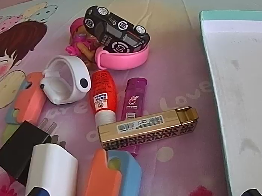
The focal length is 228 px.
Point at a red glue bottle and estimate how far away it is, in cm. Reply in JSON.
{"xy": [104, 96], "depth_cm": 21.0}
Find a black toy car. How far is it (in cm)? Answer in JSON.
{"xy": [117, 35], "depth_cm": 21.0}
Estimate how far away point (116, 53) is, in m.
0.219
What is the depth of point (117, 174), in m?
0.163
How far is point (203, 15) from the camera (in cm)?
23.6
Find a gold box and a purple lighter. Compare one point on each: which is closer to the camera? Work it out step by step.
Gold box: at (148, 129), depth: about 17.4 cm
Purple lighter: at (134, 97), depth: about 21.2 cm
Comparison: 17.4 < 21.2
Closer: gold box
